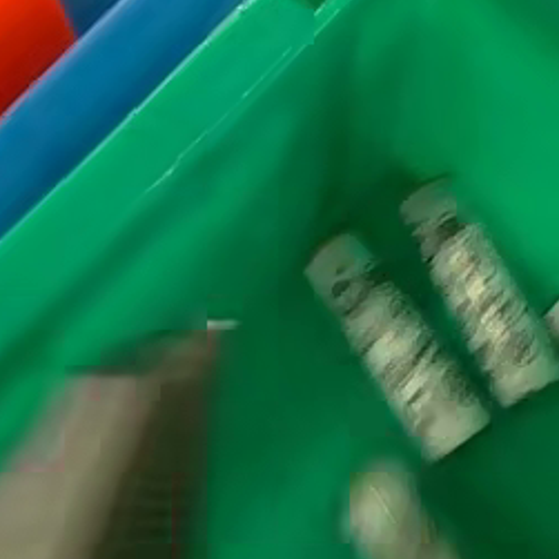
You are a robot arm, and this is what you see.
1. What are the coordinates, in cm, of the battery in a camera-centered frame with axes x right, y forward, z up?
3.5, 18.1, -1.0
